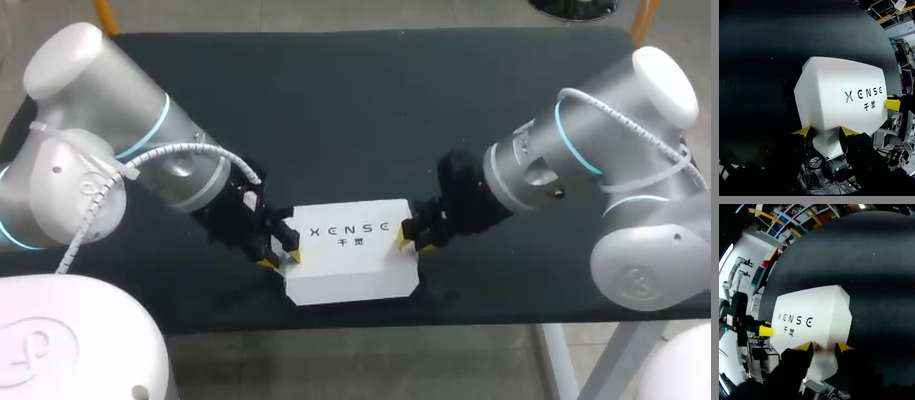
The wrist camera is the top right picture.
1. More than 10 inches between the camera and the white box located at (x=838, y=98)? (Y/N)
N.
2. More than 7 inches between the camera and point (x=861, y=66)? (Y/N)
N.
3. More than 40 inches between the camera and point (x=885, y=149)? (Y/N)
Y.
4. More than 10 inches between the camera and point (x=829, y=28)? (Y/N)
N.
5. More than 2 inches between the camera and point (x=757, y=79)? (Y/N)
Y.
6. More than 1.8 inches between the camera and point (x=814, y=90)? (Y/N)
Y.
